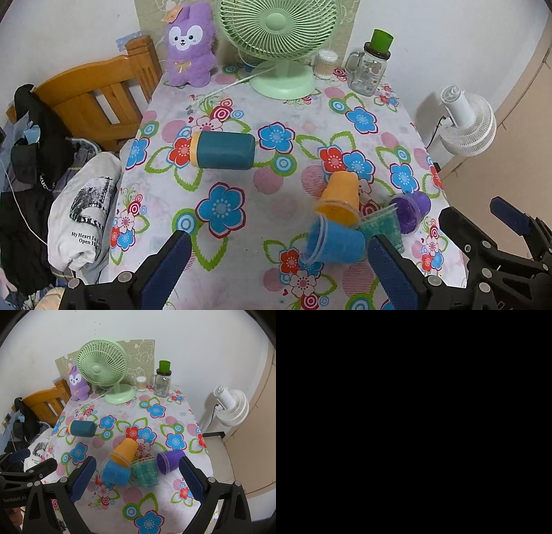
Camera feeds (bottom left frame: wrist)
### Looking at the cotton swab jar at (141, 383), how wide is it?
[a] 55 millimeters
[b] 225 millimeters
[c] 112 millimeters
a

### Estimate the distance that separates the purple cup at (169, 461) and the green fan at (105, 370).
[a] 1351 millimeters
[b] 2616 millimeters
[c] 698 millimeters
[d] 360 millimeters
d

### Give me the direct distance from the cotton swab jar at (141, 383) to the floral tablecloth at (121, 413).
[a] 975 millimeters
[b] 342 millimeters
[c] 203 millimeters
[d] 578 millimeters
c

